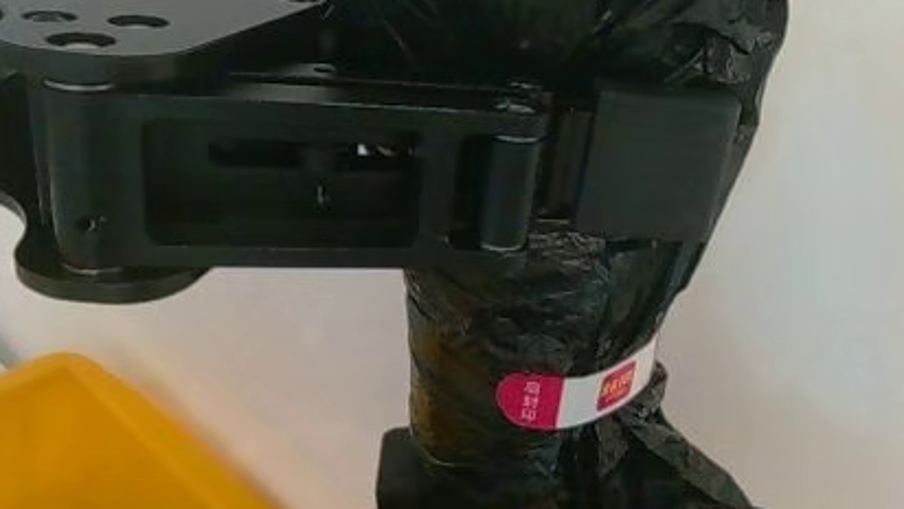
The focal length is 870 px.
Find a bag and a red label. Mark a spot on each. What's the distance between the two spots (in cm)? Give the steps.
Bag: at (534, 314), depth ≈ 13.3 cm
Red label: at (567, 393), depth ≈ 14.2 cm
Gap across the image ≈ 1.5 cm
Depth gap = 14.2 - 13.3 = 0.9 cm
Total distance = √(gap across the image² + depth gap²) = √(1.5² + 0.9²) = 1.7 cm
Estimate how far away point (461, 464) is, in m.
0.150
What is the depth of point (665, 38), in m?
0.111
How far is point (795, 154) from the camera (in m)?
0.193
